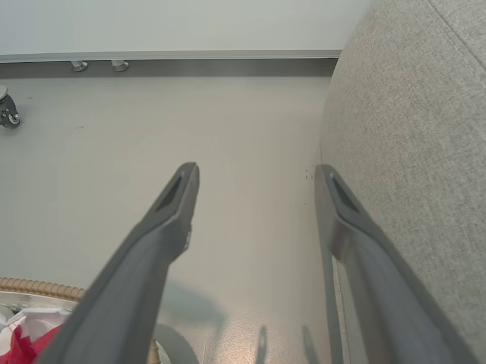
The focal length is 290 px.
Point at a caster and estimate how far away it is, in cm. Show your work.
Location: (3, 115)
Edges: (2, 125), (6, 94)
Span in pixels = √((6 - 2)² + (125 - 94)²) = 31 px
Real span ≈ 6.7 cm
Distance = focal length × real span / span in pixels = 290 × 6.7 / 31 = 62.7 cm
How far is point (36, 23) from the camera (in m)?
0.605
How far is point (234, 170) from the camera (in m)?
0.549
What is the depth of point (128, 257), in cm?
7.1
